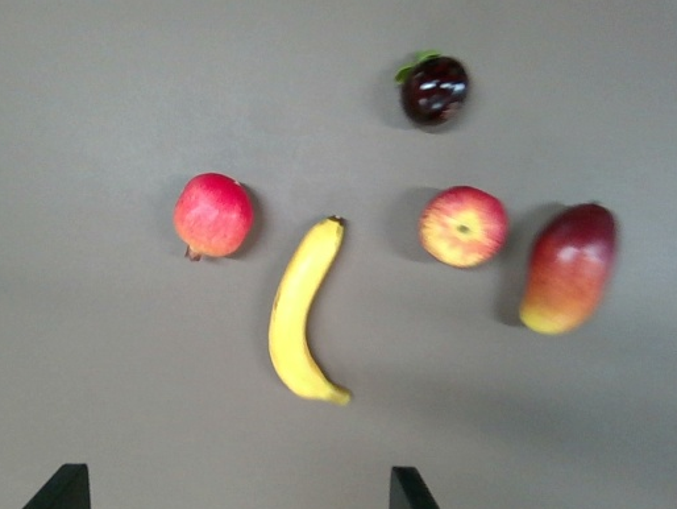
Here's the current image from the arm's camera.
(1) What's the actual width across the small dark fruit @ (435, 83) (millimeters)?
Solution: 58 mm.
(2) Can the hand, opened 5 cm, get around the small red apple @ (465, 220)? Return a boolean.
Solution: False
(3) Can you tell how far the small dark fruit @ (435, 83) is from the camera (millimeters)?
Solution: 441 mm.
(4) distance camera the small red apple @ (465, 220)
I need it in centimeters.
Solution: 43.8 cm.
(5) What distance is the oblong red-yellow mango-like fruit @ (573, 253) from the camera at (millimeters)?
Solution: 433 mm.
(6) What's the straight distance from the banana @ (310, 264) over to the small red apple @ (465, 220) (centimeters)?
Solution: 14.5 cm.
